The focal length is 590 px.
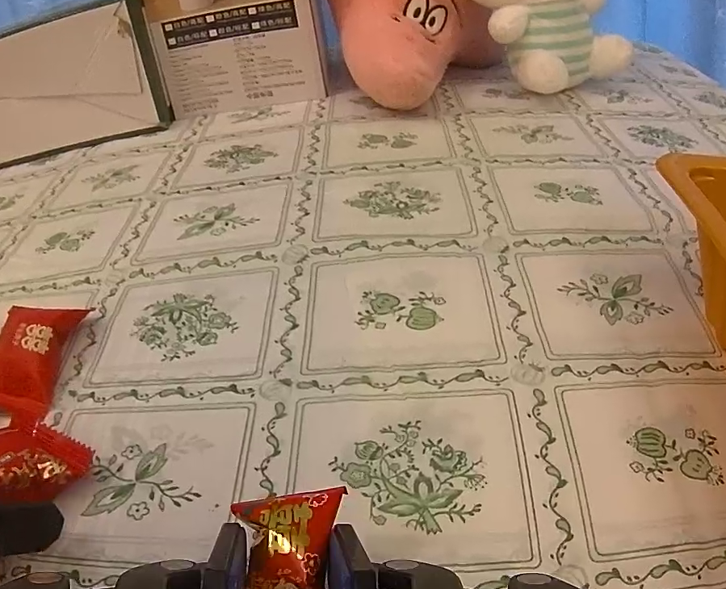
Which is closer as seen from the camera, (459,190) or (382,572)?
(382,572)

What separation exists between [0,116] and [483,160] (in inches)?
16.24

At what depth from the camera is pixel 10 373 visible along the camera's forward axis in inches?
9.39

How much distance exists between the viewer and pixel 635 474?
191 millimetres

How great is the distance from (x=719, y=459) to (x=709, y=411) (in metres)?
0.023

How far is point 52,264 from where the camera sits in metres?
0.332

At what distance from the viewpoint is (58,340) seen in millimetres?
258

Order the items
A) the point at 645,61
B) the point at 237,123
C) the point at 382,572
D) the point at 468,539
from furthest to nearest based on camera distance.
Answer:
the point at 645,61
the point at 237,123
the point at 468,539
the point at 382,572

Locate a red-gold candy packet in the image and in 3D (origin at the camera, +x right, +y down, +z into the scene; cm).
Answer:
(287,562), at (-1.6, 6.0, 12.5)

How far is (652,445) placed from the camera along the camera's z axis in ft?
0.654

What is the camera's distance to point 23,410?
0.234 meters

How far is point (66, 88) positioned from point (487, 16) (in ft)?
1.184

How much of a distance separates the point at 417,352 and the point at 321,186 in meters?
0.152

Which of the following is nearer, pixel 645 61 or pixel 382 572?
pixel 382 572

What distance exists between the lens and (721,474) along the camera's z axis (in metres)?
0.186

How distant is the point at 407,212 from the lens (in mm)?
326

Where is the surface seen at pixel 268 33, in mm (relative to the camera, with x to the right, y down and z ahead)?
(-70, -216, 460)

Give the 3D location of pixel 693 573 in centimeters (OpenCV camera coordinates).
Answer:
(11.0, 8.3, 15.8)
